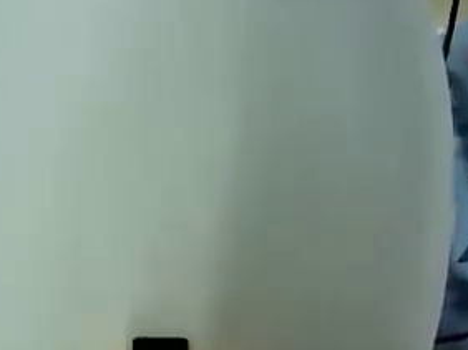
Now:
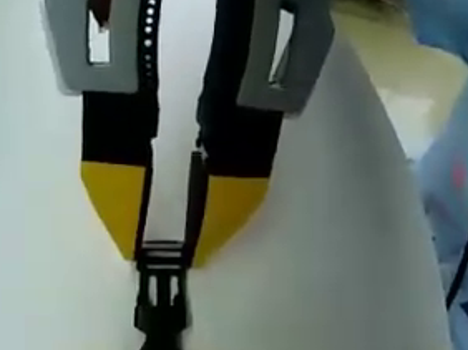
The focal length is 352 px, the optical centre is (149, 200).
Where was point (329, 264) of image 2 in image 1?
[358, 48]
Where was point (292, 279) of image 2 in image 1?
[326, 46]
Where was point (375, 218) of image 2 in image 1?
[402, 37]
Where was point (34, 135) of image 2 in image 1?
out of view
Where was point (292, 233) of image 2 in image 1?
[329, 14]
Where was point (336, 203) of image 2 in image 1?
[369, 10]
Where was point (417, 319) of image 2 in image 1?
[431, 132]
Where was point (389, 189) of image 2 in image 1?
[416, 25]
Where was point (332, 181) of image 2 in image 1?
out of view
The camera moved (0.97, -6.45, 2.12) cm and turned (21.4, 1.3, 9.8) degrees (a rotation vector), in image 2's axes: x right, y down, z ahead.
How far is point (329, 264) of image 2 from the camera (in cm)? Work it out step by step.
Match in image 1: (358, 48)
Lens distortion: too large to triangulate
Depth by eye ≈ 14.4 cm
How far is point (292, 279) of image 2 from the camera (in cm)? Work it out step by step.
Match in image 1: (326, 46)
Lens distortion: too large to triangulate
Depth by eye ≈ 14.2 cm
